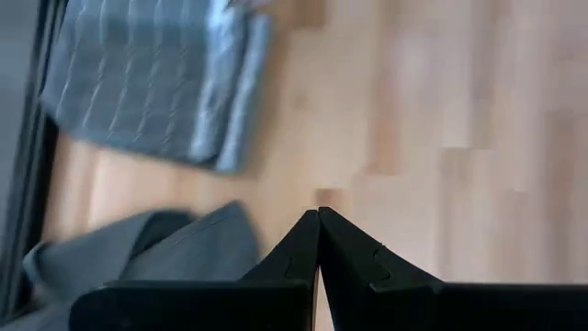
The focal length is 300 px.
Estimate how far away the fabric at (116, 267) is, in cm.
29.7
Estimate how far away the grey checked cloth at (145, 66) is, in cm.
35.2
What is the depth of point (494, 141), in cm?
31.2
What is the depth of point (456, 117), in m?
0.32
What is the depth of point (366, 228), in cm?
31.6
